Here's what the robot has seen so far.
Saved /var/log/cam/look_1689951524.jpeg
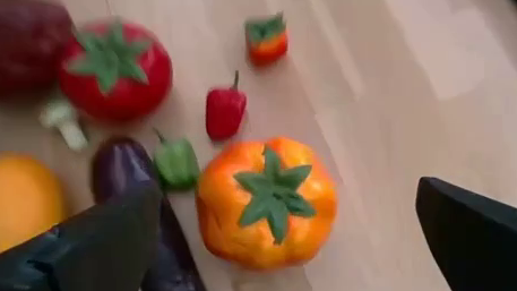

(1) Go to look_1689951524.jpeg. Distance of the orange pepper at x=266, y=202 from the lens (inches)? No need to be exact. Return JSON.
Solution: {"answer_in": 8}
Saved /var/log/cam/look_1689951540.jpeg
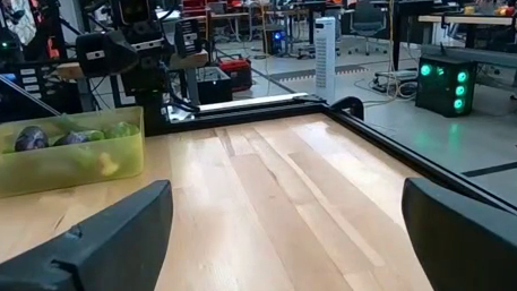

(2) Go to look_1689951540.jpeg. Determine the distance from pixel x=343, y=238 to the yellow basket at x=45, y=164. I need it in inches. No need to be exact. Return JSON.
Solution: {"answer_in": 17}
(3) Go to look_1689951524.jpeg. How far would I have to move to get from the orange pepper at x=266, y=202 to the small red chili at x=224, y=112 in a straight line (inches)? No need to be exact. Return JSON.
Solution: {"answer_in": 3}
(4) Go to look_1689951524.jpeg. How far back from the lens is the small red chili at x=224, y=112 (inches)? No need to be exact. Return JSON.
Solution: {"answer_in": 10}
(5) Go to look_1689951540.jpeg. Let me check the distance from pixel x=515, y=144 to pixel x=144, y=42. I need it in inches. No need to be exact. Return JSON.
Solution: {"answer_in": 110}
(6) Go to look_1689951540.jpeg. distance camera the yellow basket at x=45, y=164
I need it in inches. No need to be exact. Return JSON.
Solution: {"answer_in": 20}
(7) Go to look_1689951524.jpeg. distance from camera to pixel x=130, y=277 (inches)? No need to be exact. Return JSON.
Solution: {"answer_in": 3}
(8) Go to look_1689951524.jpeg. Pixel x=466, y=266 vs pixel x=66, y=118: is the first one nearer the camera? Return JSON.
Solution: {"answer": true}
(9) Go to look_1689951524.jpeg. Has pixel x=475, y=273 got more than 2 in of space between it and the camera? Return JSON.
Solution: {"answer": true}
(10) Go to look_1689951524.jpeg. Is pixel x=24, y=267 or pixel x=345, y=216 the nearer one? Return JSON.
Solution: {"answer": "pixel x=24, y=267"}
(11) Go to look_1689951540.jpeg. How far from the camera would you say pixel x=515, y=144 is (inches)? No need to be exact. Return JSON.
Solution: {"answer_in": 101}
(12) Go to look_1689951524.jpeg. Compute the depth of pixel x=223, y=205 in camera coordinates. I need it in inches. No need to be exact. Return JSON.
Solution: {"answer_in": 8}
